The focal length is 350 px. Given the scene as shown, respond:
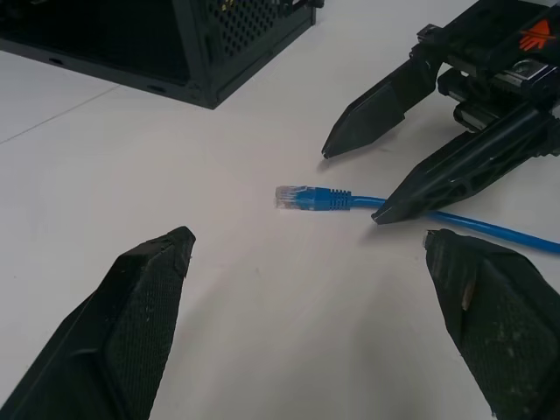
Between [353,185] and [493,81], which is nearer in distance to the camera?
[493,81]

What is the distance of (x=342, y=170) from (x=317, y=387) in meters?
0.123

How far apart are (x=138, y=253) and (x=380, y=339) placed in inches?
4.01

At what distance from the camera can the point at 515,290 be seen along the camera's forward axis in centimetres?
6.4

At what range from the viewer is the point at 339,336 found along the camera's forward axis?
141 millimetres

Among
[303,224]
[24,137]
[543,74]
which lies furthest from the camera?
[24,137]

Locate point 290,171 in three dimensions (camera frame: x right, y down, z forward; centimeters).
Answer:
(0.6, -2.5, 21.1)

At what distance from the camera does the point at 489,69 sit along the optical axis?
0.456 feet

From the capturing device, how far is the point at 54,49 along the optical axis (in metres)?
0.336

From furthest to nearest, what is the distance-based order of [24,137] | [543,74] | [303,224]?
[24,137] → [303,224] → [543,74]

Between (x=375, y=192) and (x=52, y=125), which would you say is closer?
(x=375, y=192)

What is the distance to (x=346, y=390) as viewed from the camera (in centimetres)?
12.6

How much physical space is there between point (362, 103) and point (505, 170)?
80 mm

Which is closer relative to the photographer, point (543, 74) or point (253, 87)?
point (543, 74)

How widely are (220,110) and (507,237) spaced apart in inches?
8.27

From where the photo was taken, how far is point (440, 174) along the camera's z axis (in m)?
0.139

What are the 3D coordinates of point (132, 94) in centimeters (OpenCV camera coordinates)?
(-12.7, -10.2, 29.5)

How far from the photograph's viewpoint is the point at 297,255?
0.170 metres

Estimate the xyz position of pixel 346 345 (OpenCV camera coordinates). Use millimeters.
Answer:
(26, 53, 138)

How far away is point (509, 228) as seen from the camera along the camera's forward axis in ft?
0.568

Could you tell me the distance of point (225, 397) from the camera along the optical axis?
126mm

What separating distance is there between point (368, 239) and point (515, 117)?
0.080 metres

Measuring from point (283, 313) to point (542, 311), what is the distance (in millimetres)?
105
